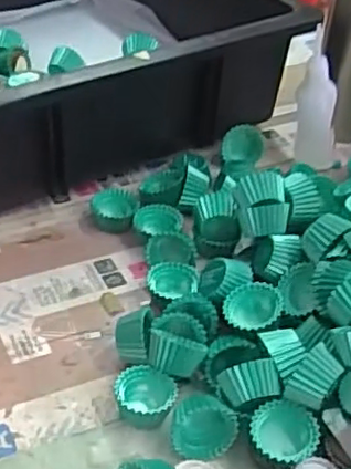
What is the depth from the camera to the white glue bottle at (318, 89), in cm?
53.7
